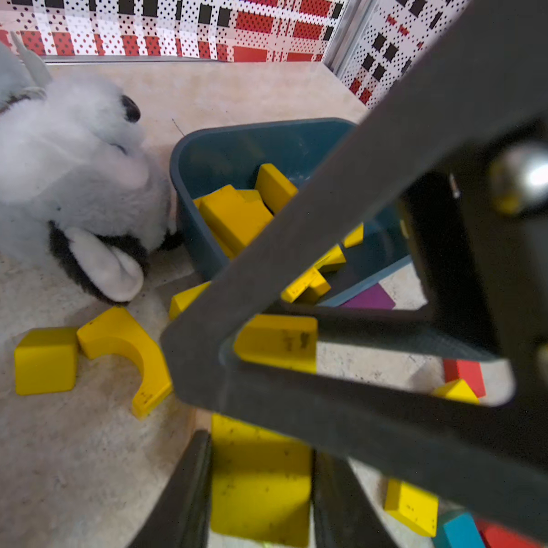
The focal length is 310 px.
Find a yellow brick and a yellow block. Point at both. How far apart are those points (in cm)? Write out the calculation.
Yellow brick: at (412, 505), depth ~ 20.2 cm
Yellow block: at (46, 352), depth ~ 17.5 cm
Offset in the image plane ~ 24.3 cm
Depth offset = 20.2 - 17.5 = 2.7 cm
Total distance = sqrt(offset in the image plane**2 + depth offset**2) = sqrt(24.3**2 + 2.7**2) = 24.4 cm
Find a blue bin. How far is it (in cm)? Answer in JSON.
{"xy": [217, 156], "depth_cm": 26.6}
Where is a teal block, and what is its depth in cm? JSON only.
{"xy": [457, 529], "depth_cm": 20.3}
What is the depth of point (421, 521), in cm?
19.9
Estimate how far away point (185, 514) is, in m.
0.06
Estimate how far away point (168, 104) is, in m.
0.36
